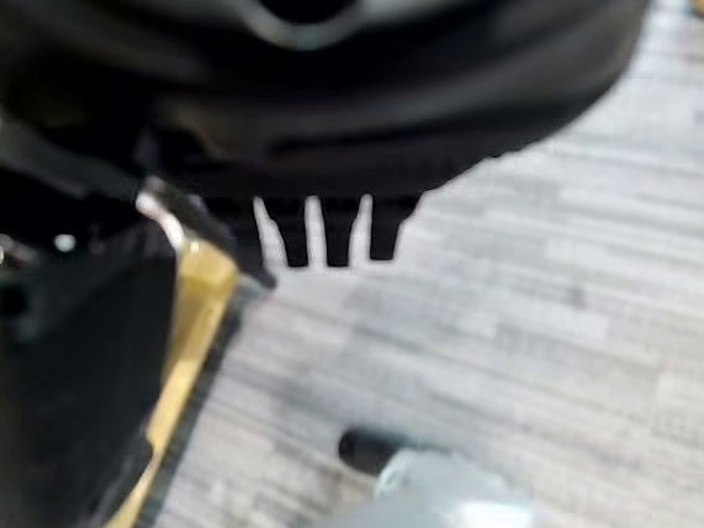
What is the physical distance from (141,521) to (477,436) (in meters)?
0.529

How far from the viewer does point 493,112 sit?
0.054 meters

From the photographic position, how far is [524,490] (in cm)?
46.8

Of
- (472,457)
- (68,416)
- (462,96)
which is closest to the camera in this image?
(462,96)

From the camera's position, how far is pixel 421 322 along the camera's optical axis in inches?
22.41

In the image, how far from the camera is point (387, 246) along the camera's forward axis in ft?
0.393

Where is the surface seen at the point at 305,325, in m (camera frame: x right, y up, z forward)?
(-0.078, -0.100, 0.606)

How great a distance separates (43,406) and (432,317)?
53.1cm

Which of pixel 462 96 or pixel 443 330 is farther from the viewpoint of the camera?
pixel 443 330

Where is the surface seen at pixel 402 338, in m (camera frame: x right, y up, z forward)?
(0.077, -0.114, 0.567)

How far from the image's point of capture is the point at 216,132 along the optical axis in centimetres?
5.4

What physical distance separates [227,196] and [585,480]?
0.569 meters

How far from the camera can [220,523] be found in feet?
1.742

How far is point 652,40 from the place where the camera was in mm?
637

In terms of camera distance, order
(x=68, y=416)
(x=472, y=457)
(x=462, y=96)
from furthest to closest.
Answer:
(x=472, y=457) → (x=68, y=416) → (x=462, y=96)

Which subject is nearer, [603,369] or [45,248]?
[45,248]

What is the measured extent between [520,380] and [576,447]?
97mm

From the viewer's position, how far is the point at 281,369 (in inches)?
23.18

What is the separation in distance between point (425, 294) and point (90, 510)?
0.519 metres

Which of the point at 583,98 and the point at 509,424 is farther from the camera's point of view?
the point at 509,424

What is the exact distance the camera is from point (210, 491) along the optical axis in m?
0.549

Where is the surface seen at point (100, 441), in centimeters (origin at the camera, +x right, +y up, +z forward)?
(-6.6, -4.6, 9.2)

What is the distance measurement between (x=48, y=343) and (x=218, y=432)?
0.586 meters
